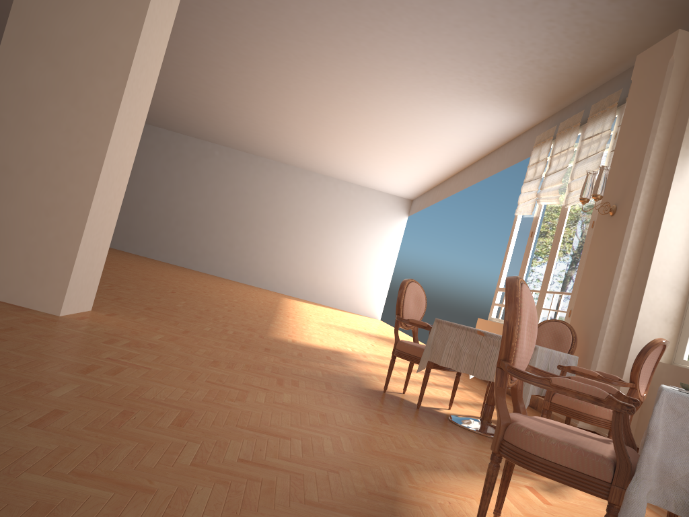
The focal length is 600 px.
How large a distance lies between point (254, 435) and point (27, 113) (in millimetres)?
3013

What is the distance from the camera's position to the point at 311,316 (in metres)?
11.5

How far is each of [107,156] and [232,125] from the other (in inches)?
459

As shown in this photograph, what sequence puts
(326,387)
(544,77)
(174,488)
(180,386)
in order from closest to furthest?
1. (174,488)
2. (180,386)
3. (326,387)
4. (544,77)

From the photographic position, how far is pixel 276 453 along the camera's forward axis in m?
2.41

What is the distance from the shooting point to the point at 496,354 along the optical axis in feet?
12.8

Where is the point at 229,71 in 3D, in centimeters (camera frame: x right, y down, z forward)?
(-213, -359, 1103)

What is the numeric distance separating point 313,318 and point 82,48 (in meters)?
7.52

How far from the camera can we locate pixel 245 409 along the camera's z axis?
2975 millimetres

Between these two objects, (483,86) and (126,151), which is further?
(483,86)

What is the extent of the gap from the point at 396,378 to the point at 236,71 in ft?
24.1

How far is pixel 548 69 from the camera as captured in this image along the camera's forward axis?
742 centimetres

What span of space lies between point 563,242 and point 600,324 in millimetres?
2487

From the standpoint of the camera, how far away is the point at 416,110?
10.3 metres

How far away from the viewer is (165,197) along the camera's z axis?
18.6m

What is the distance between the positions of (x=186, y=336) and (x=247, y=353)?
502mm

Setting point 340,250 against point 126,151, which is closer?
point 126,151

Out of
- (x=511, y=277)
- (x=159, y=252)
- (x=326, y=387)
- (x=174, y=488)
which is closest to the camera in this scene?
(x=174, y=488)

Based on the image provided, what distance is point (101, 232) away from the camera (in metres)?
4.56

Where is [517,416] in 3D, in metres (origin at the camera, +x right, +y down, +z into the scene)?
(0.62, 0.54, 2.16)

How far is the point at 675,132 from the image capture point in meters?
4.76

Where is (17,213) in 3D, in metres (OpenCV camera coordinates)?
(-2.28, -0.37, 4.15)

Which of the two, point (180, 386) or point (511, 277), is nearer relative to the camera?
point (511, 277)
